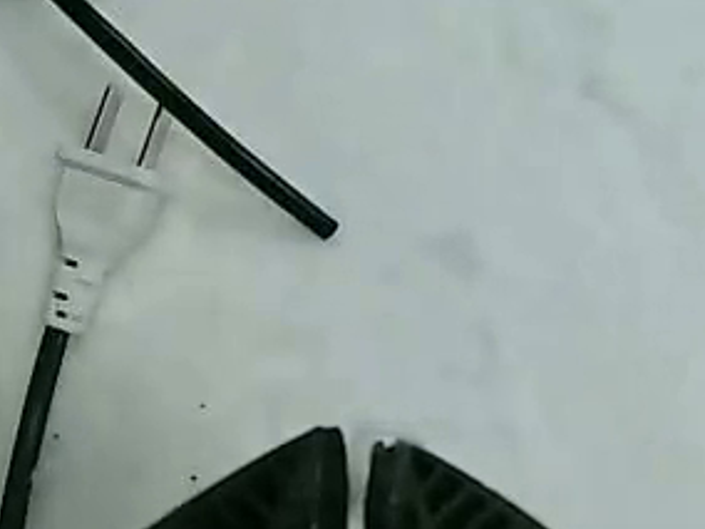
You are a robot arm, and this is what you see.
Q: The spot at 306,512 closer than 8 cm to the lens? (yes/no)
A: no
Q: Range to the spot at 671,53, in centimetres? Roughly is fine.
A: Depth: 23 cm.
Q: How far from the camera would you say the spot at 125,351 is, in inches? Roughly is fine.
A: Close to 9 in.
